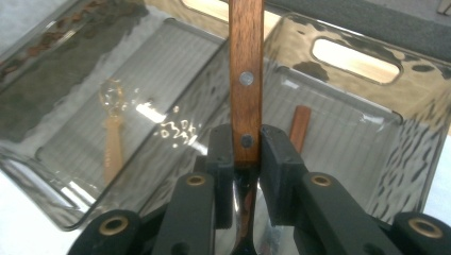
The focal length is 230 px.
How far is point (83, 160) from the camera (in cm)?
25.8
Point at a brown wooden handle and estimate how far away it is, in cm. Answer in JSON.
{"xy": [252, 65], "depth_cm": 8.3}
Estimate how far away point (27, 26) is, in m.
0.353
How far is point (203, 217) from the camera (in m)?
0.053
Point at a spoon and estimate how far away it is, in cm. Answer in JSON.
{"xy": [110, 91], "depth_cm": 29.4}
